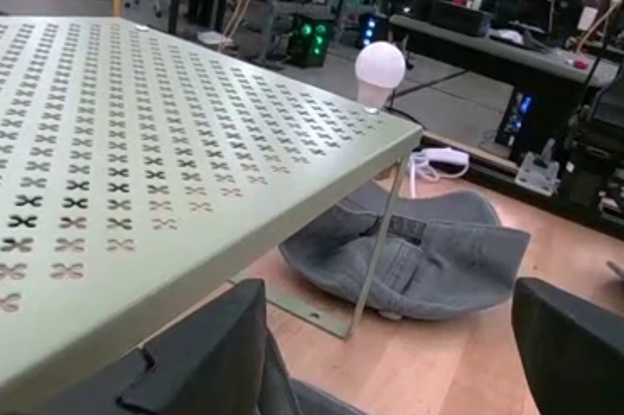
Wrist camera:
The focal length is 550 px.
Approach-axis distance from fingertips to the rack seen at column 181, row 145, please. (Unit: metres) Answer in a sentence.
Measured along the approach axis, the fingertips are short of the rack seen at column 181, row 145 by 0.097 metres.
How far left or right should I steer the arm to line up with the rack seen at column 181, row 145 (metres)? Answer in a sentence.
The left-right offset of the rack seen at column 181, row 145 with respect to the end effector is 0.067 metres to the left.
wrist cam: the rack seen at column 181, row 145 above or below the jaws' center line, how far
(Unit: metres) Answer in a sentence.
The up/down offset of the rack seen at column 181, row 145 from the tool axis, in the tool frame, is 0.006 metres up.
